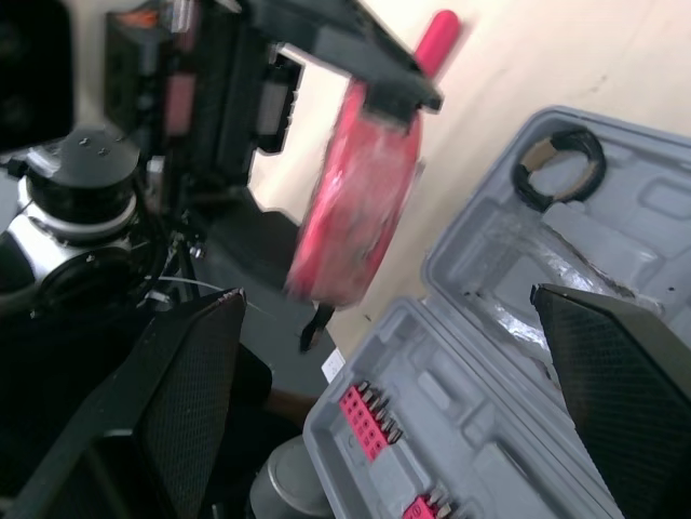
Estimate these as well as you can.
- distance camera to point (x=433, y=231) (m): 0.284
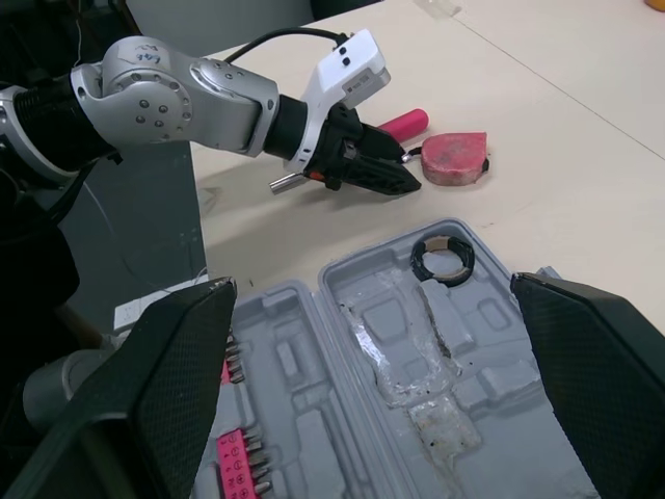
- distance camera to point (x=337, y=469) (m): 0.218
